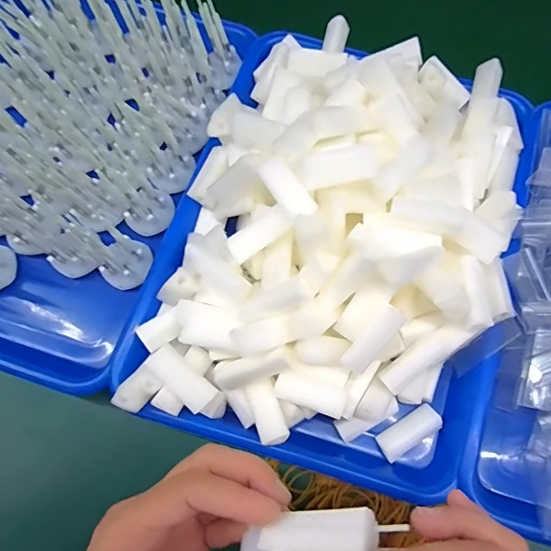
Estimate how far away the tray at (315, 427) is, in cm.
30.2
